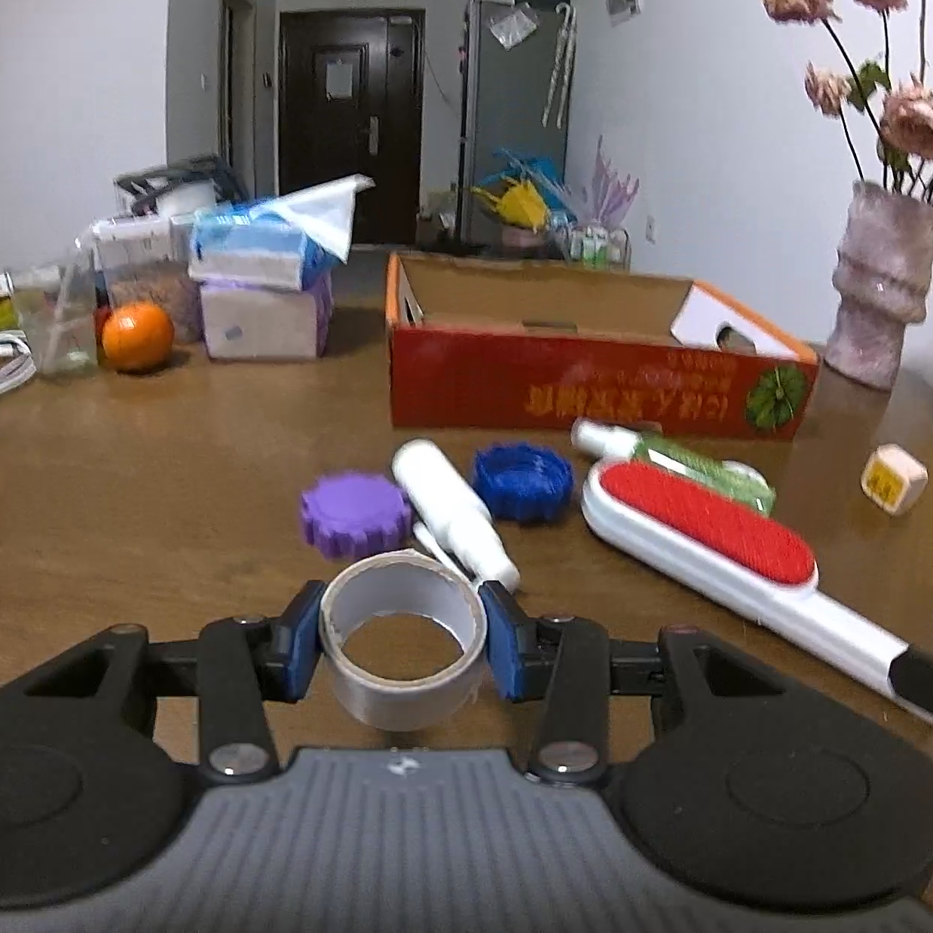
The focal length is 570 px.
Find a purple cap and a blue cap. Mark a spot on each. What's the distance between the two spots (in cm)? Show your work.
Purple cap: pixel (353, 515), depth ≈ 26.2 cm
Blue cap: pixel (522, 481), depth ≈ 30.2 cm
Offset across the image ≈ 8.9 cm
Depth offset = 30.2 - 26.2 = 4.0 cm
Straight-line distance = sqrt(offset across the image^2 + depth offset^2) = sqrt(8.9^2 + 4.0^2) = 9.8 cm
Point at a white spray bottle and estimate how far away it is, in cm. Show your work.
Pixel: (454, 515)
Edges: (433, 538), (481, 500)
Apparent size = sqrt((481 - 433)^2 + (538 - 500)^2) = 61 px
Actual size ≈ 2.9 cm
Distance = focal length * actual size / apparent size = 570 * 2.9 / 61 = 27.1 cm
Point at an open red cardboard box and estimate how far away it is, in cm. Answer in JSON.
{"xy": [598, 383], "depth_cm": 35.3}
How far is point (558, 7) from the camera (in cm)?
222.6
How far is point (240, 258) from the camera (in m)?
0.425
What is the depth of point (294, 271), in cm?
42.5
